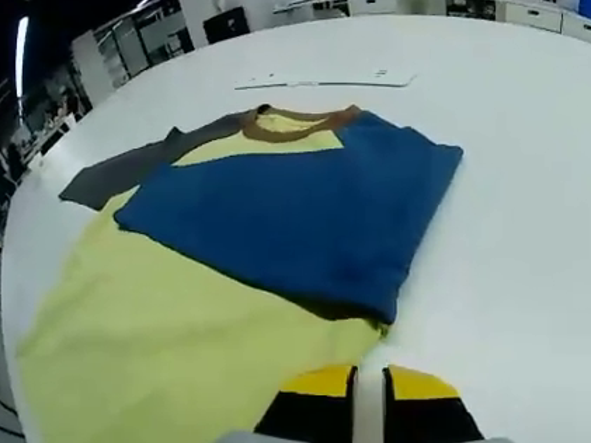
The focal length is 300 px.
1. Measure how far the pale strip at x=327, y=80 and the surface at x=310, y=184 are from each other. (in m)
0.227 m
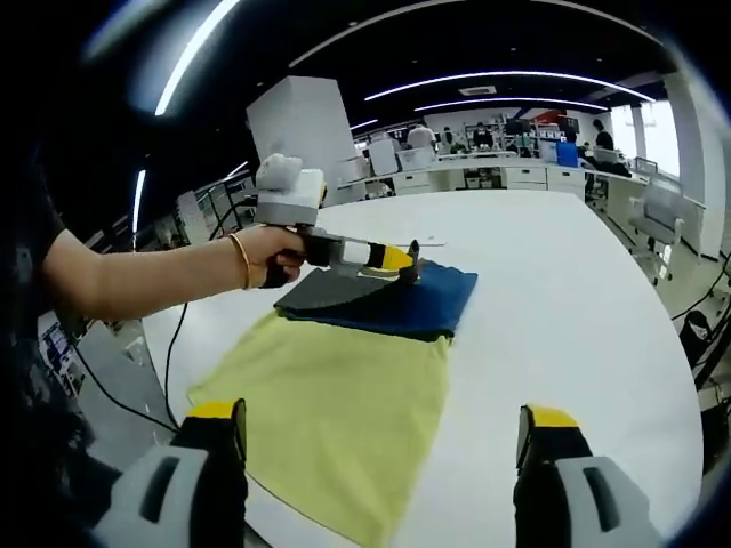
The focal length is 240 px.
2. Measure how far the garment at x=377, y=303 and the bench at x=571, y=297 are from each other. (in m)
0.292 m
